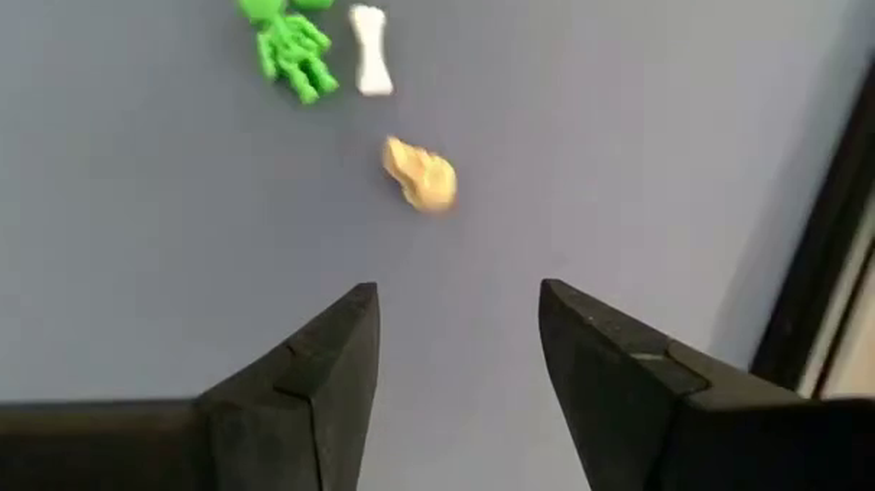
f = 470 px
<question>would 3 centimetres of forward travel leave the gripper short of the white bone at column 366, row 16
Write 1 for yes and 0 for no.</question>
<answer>1</answer>
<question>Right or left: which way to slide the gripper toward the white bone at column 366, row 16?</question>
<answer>left</answer>
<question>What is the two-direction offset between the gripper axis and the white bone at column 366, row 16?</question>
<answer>left by 2.3 centimetres, up by 6.6 centimetres</answer>
